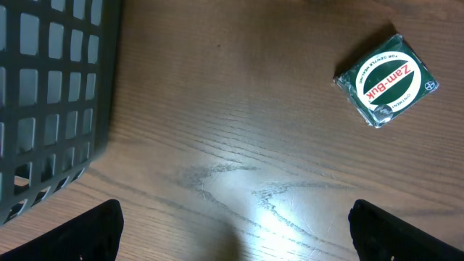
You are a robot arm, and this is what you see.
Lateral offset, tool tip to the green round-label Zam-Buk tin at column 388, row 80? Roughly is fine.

right by 14 centimeters

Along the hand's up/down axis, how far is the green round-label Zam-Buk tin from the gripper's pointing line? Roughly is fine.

up by 2 centimeters

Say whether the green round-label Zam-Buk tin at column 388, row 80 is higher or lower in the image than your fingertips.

higher

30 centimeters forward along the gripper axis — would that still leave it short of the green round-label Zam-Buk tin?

nope

